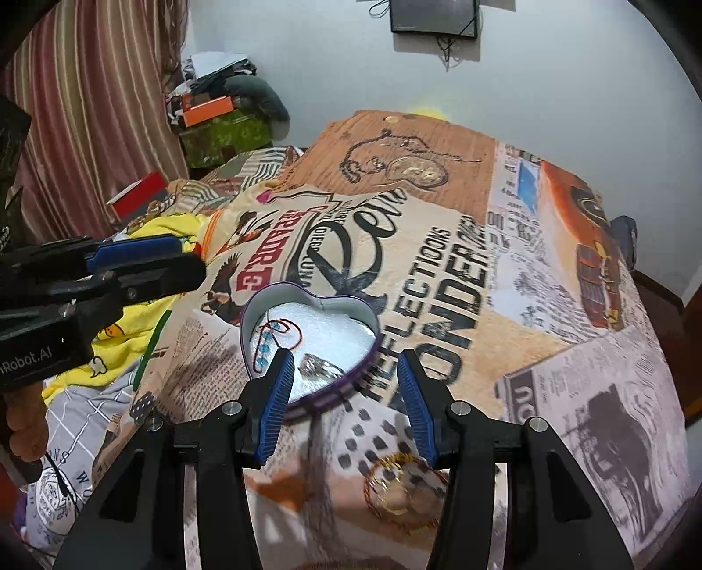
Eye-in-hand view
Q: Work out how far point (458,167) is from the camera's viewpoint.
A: Looks like 50.5cm.
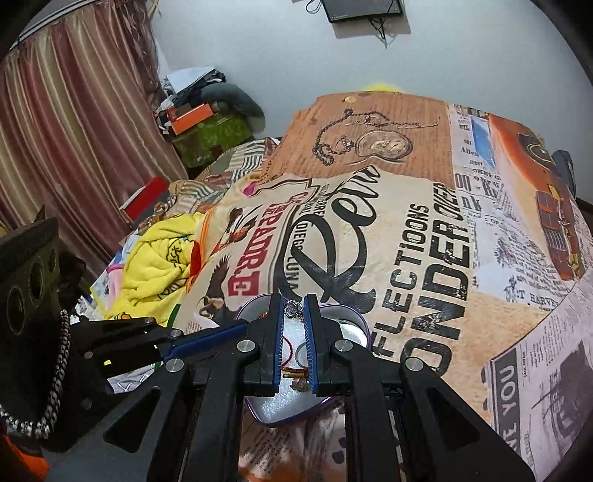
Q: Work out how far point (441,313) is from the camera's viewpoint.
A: Looks like 14.3cm.
